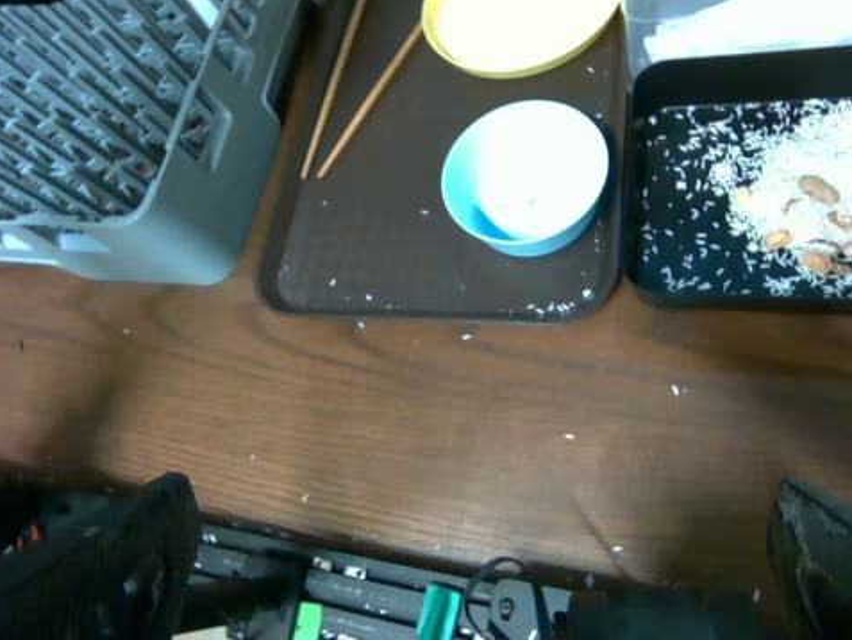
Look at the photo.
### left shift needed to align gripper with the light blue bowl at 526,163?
Nope

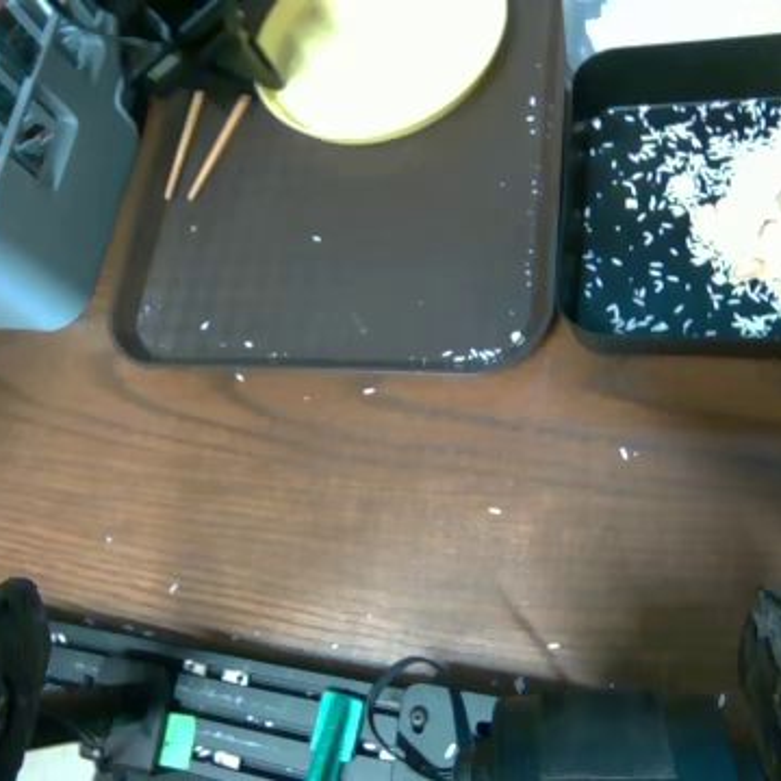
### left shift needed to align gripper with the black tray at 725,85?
Nope

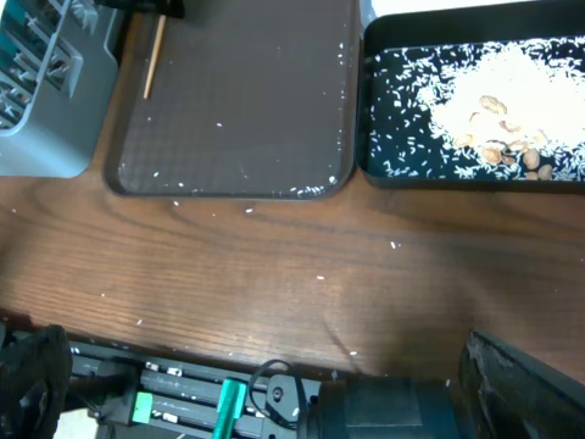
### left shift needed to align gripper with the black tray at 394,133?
Nope

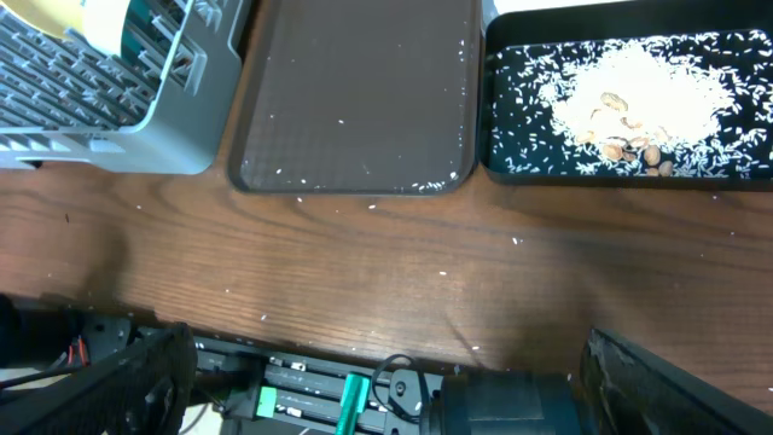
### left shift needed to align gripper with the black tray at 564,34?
Nope

